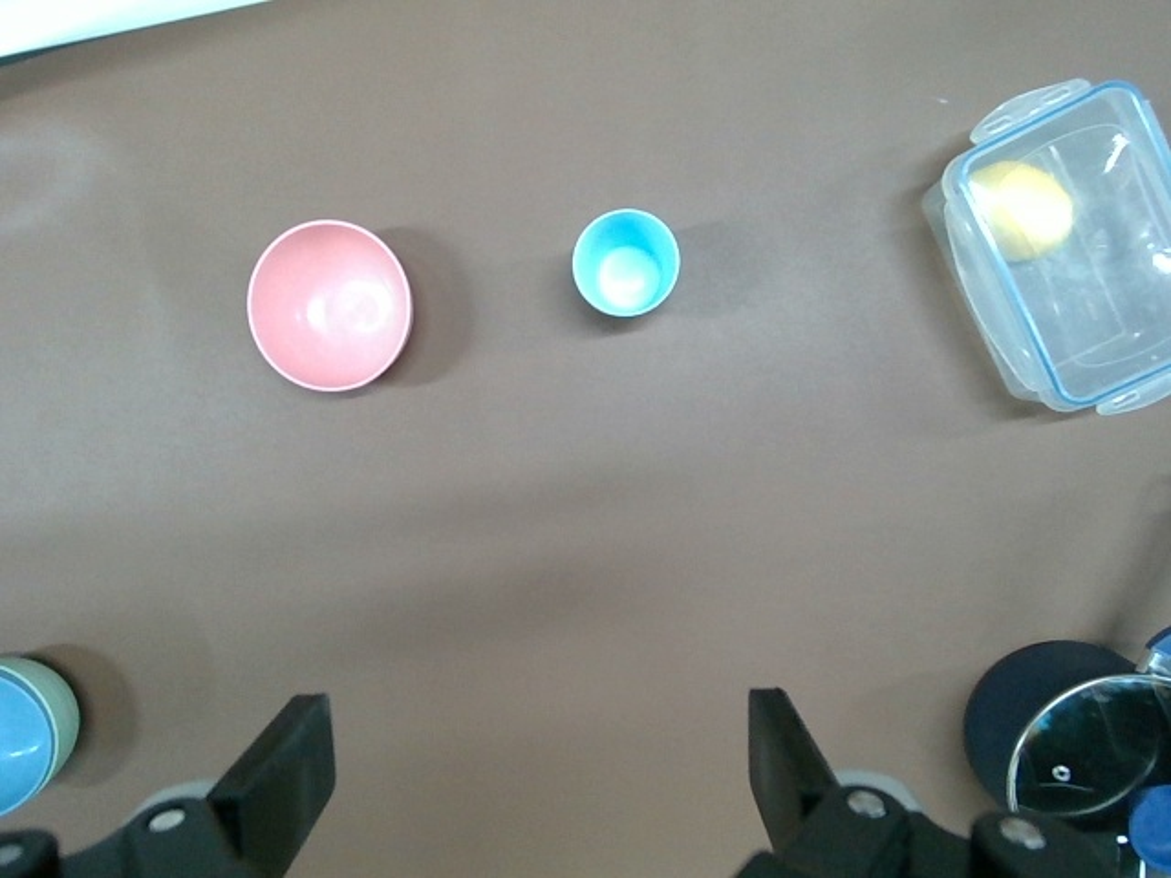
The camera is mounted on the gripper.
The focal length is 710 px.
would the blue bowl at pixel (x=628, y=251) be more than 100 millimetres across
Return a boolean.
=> False
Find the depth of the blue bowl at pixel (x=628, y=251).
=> About 569 millimetres.
